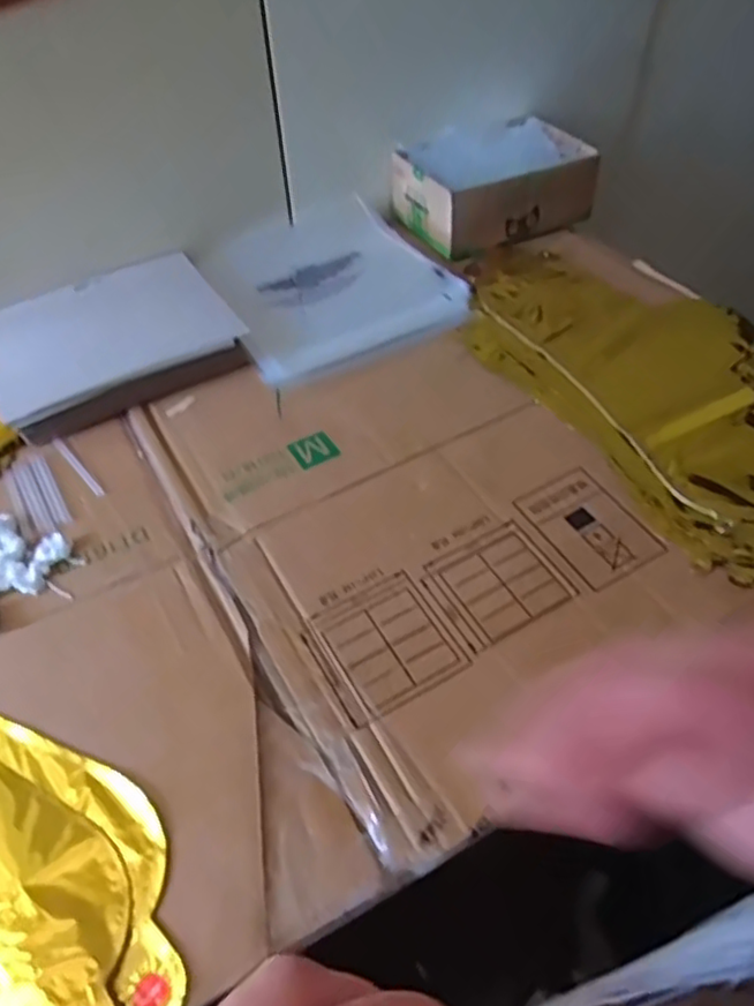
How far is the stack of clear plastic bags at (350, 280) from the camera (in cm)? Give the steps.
Opposite edges: (255, 362), (468, 284)
True size ≈ 22.4 cm
Size in the image = √((468 - 255)² + (362 - 284)²) = 227 px
Focal length ≈ 710 px
Depth = focal length × true size / size in the image = 710 × 22.4 / 227 = 70.1 cm
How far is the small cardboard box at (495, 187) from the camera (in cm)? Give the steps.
Opposite edges: (395, 212), (597, 150)
True size ≈ 22.5 cm
Size in the image = √((597 - 395)² + (212 - 150)²) = 211 px
Depth = focal length × true size / size in the image = 710 × 22.5 / 211 = 75.7 cm
